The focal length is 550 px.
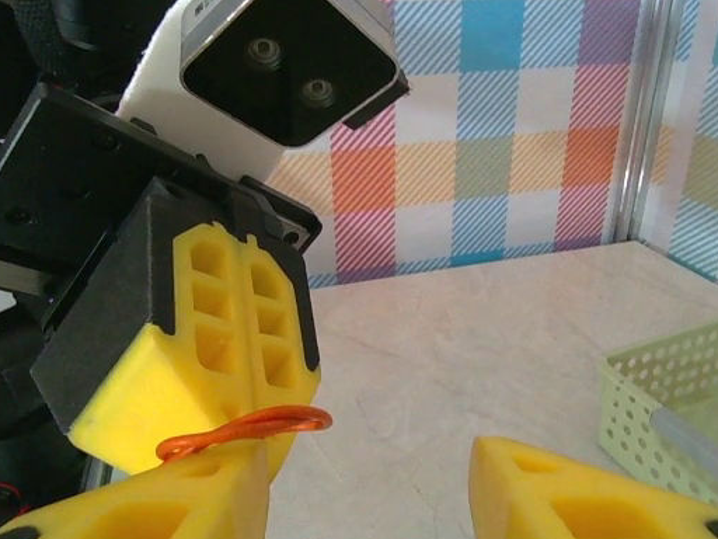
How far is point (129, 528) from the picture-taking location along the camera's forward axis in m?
0.073

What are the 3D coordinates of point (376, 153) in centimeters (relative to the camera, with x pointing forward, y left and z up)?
(72.5, -2.3, 15.3)

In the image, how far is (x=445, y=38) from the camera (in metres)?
0.684

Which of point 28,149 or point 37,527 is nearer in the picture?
point 37,527

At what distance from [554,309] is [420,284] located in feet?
0.551

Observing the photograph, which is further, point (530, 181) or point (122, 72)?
point (530, 181)

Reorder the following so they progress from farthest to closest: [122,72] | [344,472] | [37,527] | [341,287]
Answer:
[341,287] → [344,472] → [122,72] → [37,527]

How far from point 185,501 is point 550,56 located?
78.3cm

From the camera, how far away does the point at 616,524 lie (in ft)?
0.234

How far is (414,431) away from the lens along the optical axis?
0.474 metres

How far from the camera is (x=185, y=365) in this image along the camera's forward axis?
0.110 metres

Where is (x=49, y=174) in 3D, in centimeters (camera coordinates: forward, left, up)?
(13.1, 7.4, 2.3)

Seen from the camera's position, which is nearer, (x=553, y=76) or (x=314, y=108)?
(x=314, y=108)

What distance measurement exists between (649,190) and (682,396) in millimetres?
442

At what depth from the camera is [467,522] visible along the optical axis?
15.37 inches

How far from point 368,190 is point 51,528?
694 mm

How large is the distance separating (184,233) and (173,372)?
35 mm

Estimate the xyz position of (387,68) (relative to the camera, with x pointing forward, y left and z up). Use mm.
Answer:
(133, -7, 49)

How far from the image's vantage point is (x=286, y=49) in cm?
12.5

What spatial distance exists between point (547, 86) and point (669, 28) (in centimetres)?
17.7

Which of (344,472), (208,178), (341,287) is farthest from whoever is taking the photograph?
(341,287)

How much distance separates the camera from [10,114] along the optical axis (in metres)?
0.223

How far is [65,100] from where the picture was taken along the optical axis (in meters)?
0.123
